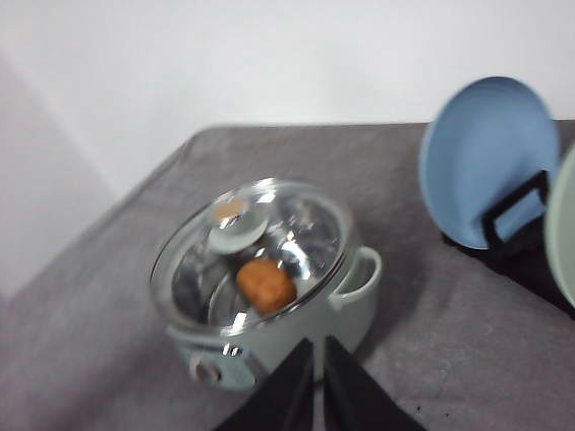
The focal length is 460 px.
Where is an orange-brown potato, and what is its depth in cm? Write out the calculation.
Pixel: (264, 284)
Endpoints: (248, 300), (283, 270)
Size in pixels = √((283 - 248)² + (300 - 270)²) = 46 px
Real size ≈ 5.4 cm
Depth = focal length · real size / size in pixels = 460 · 5.4 / 46 = 54.0 cm
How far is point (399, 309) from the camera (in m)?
0.561
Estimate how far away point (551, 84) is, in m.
0.703
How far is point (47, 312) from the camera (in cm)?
78.6
